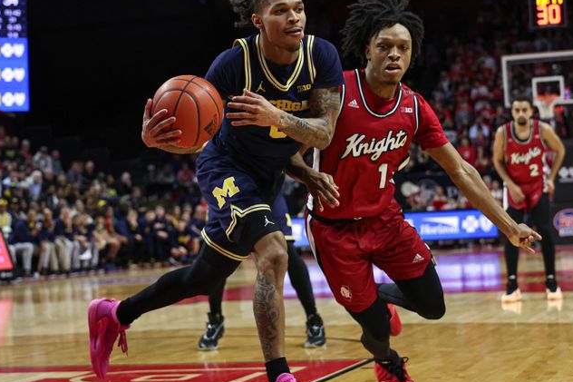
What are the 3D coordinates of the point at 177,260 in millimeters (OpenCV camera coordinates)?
(-2337, 1493, 20293)

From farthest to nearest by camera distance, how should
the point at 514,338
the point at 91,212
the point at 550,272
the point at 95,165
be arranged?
1. the point at 95,165
2. the point at 91,212
3. the point at 550,272
4. the point at 514,338

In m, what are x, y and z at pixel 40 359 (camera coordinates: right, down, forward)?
(-1.64, 1.12, 6.33)

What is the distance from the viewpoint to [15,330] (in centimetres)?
837

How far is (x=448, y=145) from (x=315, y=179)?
2.68ft

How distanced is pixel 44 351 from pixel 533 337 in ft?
11.1

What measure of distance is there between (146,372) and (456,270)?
27.4ft

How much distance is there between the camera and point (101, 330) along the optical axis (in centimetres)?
470

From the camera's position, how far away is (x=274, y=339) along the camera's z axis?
4088 mm

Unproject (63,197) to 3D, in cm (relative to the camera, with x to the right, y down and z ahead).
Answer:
(-463, 13, 1964)

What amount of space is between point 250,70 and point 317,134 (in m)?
0.50

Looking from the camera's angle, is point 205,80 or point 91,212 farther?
point 91,212

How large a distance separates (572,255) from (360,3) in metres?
11.4

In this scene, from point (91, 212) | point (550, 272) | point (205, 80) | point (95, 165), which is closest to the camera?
point (205, 80)

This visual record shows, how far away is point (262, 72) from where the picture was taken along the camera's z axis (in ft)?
14.7

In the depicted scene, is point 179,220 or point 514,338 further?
point 179,220

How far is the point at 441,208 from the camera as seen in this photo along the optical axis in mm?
19807

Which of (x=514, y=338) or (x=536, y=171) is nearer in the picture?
(x=514, y=338)

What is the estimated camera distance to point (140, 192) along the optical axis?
23.7 m

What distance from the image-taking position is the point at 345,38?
16.5 ft

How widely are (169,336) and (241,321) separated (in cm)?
98

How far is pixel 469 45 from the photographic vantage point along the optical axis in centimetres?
2757

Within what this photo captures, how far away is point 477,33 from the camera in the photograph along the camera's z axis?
92.3ft
